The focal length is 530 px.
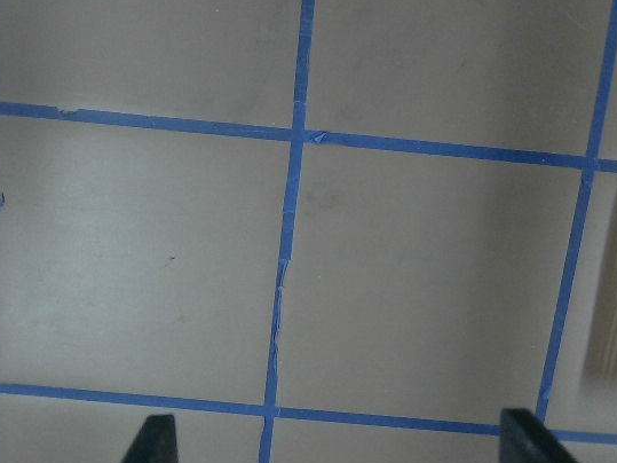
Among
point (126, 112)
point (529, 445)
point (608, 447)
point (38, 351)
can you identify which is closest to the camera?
point (529, 445)

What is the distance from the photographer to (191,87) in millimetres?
416

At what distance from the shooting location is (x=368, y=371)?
0.465 m

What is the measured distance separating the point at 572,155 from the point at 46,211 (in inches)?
16.96

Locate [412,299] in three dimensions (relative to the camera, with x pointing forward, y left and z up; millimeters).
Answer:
(454, -88, -58)

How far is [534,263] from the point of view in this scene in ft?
1.480

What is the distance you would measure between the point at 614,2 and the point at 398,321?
0.302m

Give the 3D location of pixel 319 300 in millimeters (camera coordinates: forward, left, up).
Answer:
(452, -10, -59)

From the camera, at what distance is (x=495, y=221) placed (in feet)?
1.455

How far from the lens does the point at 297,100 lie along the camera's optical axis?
1.379 ft

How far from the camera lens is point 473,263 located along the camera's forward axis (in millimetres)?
450

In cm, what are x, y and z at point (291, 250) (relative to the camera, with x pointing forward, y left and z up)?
(44.3, 1.4, -1.6)

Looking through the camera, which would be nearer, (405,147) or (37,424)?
(405,147)

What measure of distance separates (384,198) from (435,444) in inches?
8.96

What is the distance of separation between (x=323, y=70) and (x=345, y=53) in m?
0.021

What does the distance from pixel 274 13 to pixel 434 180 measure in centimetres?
18.2

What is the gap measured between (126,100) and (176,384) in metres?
0.243

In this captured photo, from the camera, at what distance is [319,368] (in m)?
0.464

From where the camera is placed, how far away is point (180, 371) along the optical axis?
46.1cm

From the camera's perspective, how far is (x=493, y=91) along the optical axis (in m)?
0.424

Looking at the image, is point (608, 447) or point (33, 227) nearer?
point (33, 227)

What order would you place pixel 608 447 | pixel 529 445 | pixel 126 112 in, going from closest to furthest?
pixel 529 445 < pixel 126 112 < pixel 608 447
